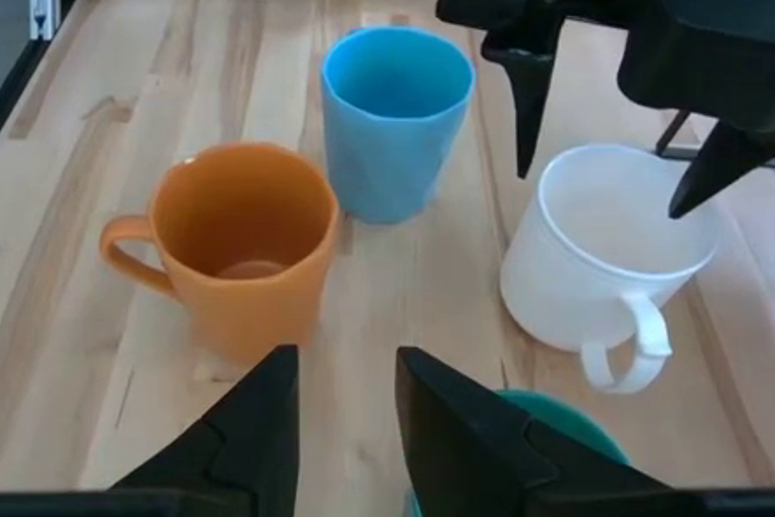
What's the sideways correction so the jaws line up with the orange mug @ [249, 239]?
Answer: 0.044 metres left
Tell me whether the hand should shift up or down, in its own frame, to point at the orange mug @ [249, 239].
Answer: down
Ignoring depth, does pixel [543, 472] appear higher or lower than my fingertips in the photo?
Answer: lower
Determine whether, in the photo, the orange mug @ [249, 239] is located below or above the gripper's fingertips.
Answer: above
